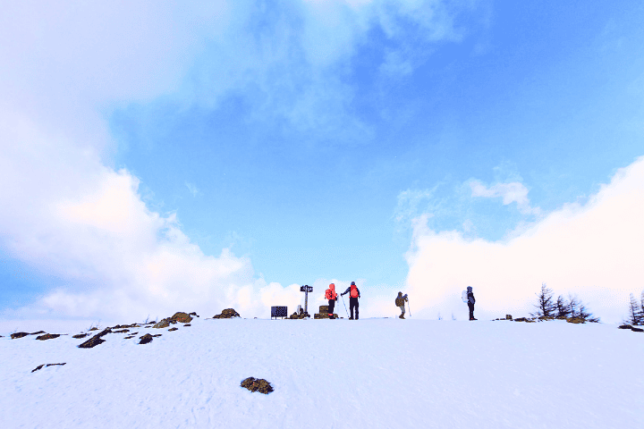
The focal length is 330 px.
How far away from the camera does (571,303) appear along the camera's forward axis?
3906 cm

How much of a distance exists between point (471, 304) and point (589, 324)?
5.75 metres

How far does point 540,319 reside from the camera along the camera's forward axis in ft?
68.7

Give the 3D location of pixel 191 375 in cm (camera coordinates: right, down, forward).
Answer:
(-378, 469, 960)

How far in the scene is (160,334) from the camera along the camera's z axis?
45.3ft

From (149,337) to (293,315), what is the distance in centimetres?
989

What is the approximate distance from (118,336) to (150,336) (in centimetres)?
174

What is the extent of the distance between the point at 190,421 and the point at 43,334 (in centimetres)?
1141

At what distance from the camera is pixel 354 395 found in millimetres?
8656

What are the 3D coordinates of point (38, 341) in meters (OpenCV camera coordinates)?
(-11.21, 5.05, 13.08)

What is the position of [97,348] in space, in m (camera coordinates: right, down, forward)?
(-8.29, 4.93, 12.18)

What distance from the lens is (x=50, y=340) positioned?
1333 cm

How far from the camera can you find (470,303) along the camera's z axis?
20.6 meters

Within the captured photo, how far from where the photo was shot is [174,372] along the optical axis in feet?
32.4

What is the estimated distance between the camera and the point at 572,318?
19516 mm

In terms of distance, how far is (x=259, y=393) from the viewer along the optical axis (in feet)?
28.2

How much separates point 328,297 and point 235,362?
10846 millimetres
